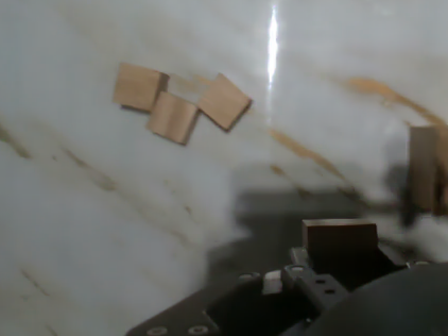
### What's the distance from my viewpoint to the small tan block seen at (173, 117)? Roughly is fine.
I'd say 35 centimeters.

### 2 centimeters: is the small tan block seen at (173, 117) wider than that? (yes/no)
yes

